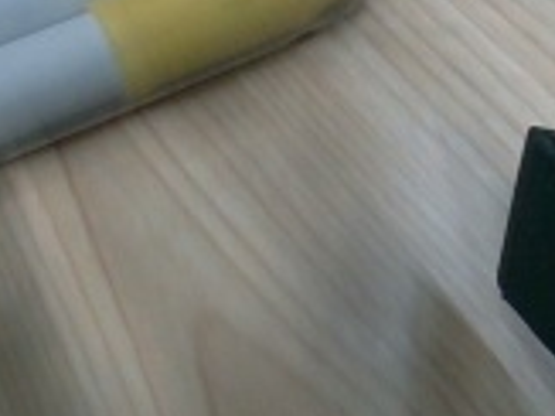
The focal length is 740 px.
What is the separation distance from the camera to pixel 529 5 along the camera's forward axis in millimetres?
149

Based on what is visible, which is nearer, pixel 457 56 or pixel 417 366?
pixel 417 366

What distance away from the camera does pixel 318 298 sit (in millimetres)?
117

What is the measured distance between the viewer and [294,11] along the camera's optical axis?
12.9 cm

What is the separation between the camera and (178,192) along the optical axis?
0.123 m

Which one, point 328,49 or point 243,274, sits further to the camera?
point 328,49

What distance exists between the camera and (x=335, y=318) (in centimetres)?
11.6

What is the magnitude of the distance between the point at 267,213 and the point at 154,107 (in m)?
0.028

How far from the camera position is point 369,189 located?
12.7cm

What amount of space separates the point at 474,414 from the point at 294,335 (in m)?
0.026

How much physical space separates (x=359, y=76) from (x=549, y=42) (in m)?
0.036

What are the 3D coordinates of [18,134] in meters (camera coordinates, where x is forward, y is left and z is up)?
(0.118, 0.043, 0.012)

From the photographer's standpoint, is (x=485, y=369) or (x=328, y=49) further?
(x=328, y=49)

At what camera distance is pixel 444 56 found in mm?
141

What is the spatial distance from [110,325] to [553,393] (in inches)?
2.50

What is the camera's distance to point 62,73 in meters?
0.116

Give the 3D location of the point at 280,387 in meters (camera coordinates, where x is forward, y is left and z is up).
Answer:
(0.111, 0.000, -0.025)

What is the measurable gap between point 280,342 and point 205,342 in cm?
1.1

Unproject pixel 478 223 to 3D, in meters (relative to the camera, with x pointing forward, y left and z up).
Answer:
(0.126, -0.031, -0.002)

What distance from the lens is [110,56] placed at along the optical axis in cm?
11.7
